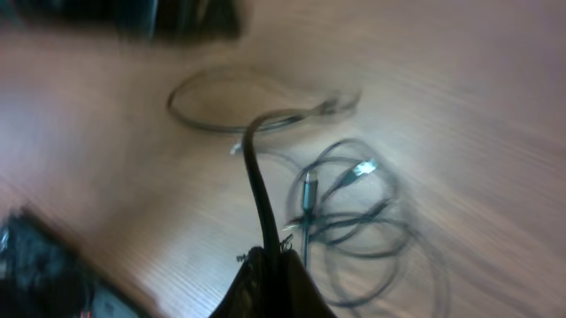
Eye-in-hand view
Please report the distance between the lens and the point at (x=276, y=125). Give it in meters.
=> about 0.392 meters
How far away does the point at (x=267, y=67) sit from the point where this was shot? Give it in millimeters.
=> about 400 millimeters
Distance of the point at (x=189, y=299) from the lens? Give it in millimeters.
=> about 389 millimeters
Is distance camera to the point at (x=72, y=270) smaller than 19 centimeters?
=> no
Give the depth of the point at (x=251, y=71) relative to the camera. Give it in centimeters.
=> about 40.2 centimeters
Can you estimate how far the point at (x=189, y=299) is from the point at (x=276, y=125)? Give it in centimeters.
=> about 26.5 centimeters
